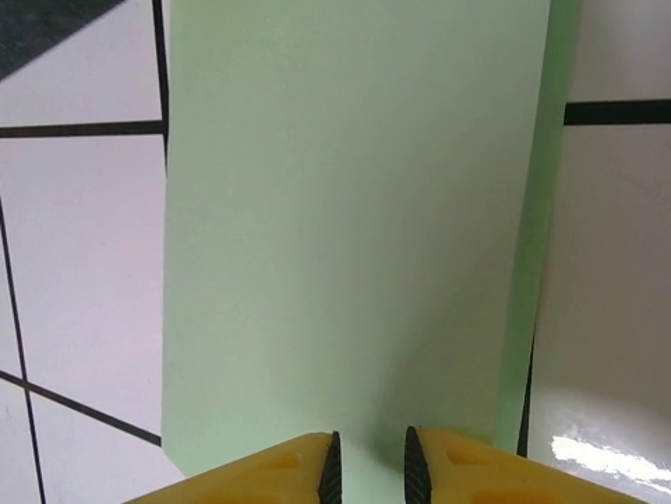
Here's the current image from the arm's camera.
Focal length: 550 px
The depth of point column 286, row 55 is 12 cm.
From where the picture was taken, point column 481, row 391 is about 10 cm away.
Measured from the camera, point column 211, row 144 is 14 cm away.
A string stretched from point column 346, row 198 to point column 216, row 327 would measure 5 cm.
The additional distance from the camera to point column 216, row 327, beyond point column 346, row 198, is 3 cm.
